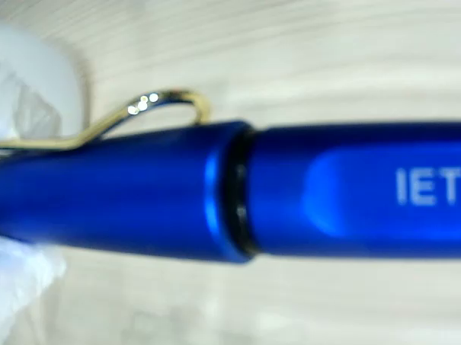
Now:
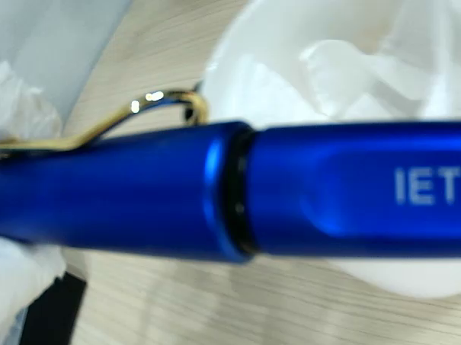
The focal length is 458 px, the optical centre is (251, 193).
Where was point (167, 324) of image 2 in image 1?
out of view
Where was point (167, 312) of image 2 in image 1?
out of view
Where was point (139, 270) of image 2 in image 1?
out of view
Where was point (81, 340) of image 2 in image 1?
out of view
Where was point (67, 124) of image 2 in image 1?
out of view
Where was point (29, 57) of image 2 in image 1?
out of view
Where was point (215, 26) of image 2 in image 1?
out of view
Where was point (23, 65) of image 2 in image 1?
out of view
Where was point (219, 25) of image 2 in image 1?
out of view
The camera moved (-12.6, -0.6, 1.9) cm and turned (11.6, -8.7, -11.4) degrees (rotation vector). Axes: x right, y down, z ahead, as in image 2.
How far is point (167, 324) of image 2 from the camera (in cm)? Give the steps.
Same point in image 1: out of view, so can't triangulate
Depth by eye ~ 21.1 cm
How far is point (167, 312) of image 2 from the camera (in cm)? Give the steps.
Same point in image 1: out of view, so can't triangulate
Depth by eye ~ 21.4 cm
